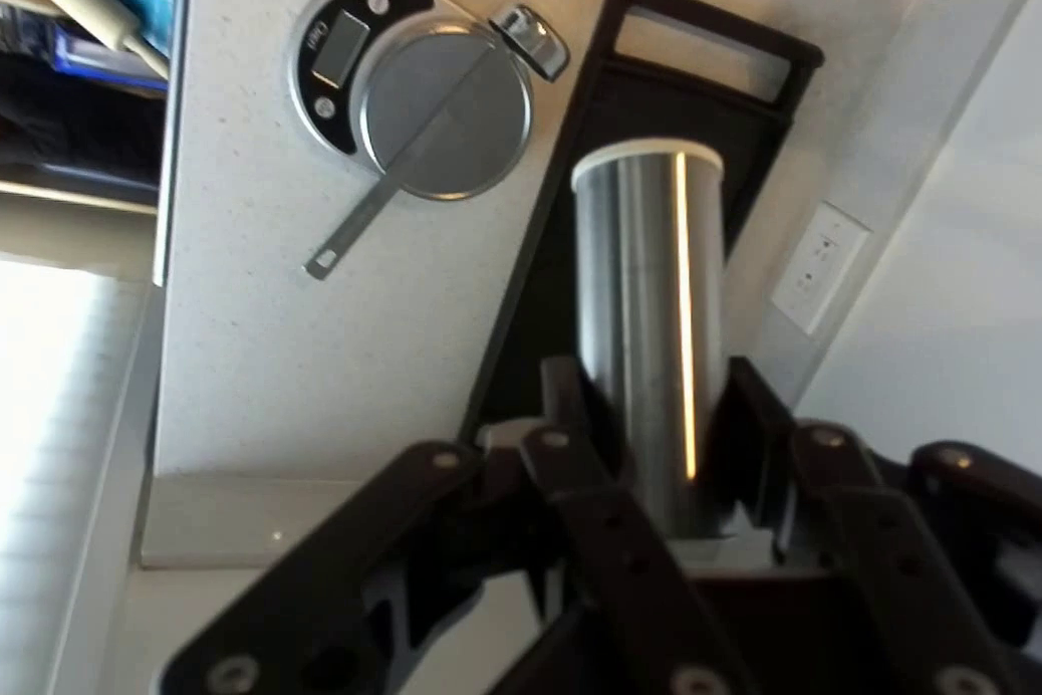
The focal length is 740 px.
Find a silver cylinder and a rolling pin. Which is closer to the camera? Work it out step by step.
Silver cylinder: pixel (652, 314), depth ≈ 15.4 cm
Rolling pin: pixel (79, 7), depth ≈ 101.5 cm
Compare the depths: 15.4 < 101.5
Closer: silver cylinder
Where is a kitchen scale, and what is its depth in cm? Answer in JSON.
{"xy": [411, 92], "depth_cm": 58.5}
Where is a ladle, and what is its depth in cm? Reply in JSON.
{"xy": [370, 208], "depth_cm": 62.1}
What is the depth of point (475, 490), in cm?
12.0
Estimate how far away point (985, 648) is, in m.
0.07
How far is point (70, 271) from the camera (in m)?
1.17
